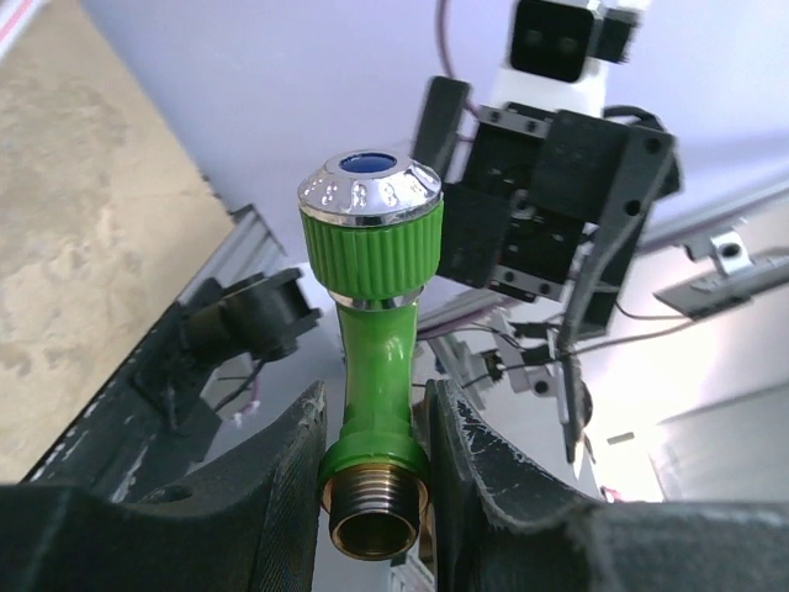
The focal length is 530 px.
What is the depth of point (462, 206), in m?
0.281
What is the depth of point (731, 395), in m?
2.913
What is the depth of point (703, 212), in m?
0.757
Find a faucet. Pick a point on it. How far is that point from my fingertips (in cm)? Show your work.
Where the fingertips would meet: at (389, 391), depth ≈ 14.8 cm
Faucet: at (377, 347), depth ≈ 13.9 cm
Ahead = object depth − fingertip depth = 13.9 − 14.8 = -0.9 cm
Right of the fingertips ≈ -0.3 cm
Down from the fingertips ≈ -1.3 cm
Total distance = √(ahead² + right² + down²) = √((-0.9)² + (-0.3)² + (-1.3)²) = 1.6 cm
